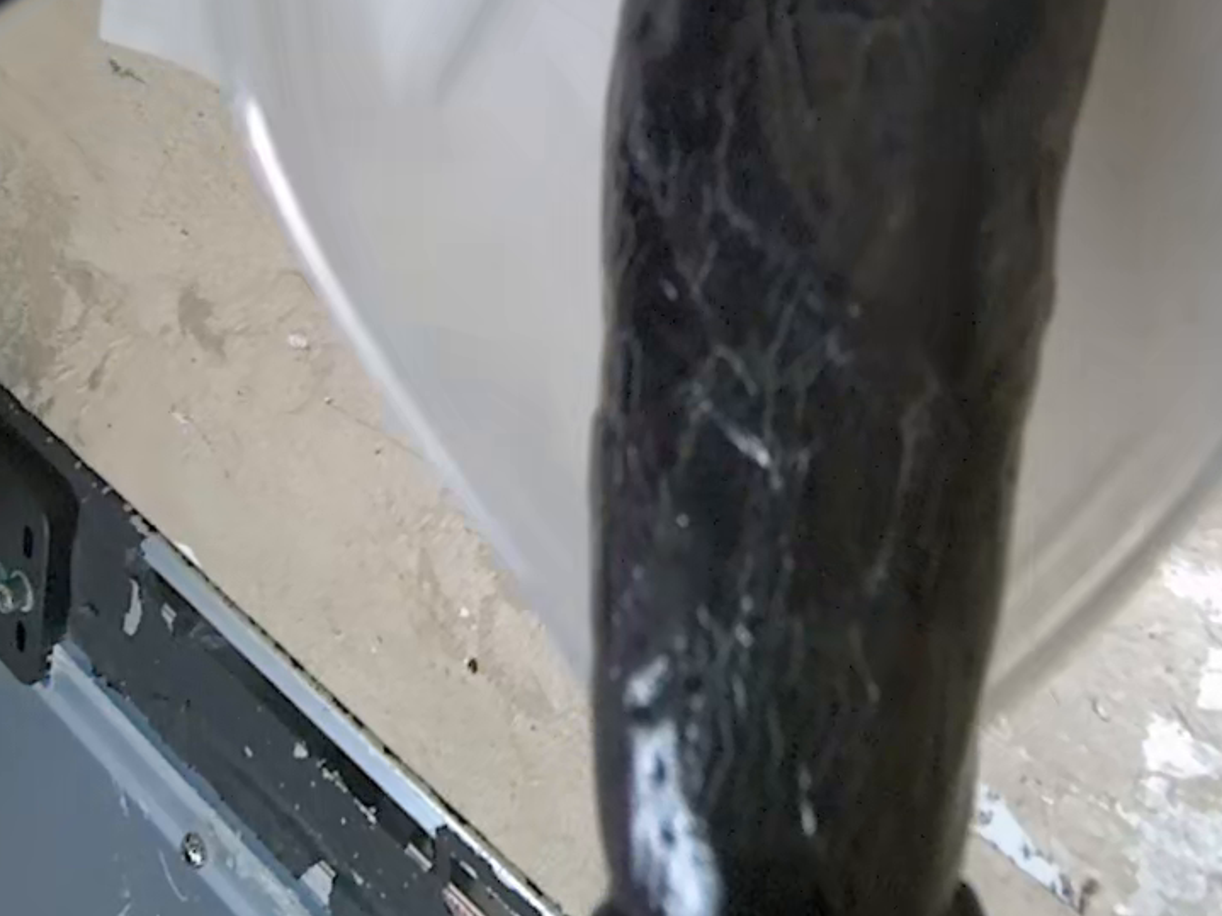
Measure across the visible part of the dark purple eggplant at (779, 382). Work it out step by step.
Real span ≈ 3.1 cm
Opposite edges: (605, 358), (1026, 416)
Span in pixels = √((1026 − 605)² + (416 − 358)²) = 425 px
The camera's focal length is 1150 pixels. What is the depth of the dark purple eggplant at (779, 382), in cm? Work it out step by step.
Distance = focal length × real span ÷ span in pixels = 1150 × 3.1 ÷ 425 = 8.4 cm
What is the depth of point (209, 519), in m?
0.324
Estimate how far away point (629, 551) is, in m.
0.081
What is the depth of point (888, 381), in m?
0.078
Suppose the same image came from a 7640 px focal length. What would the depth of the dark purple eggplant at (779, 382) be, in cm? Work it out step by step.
Distance = focal length × real span ÷ span in pixels = 7640 × 3.1 ÷ 425 = 55.7 cm
